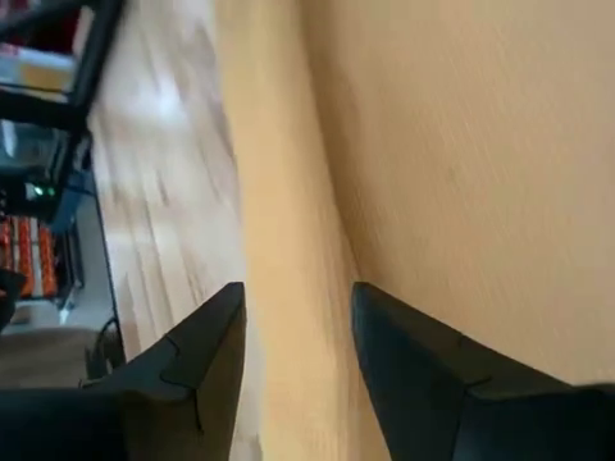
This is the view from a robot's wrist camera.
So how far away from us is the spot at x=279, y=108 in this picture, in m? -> About 0.232 m.
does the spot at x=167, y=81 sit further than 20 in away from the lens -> No.
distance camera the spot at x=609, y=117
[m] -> About 0.142 m.
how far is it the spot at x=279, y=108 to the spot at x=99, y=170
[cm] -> About 42.5 cm.
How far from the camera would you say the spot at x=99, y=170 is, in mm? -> About 556 mm.
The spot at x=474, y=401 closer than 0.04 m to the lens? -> No.
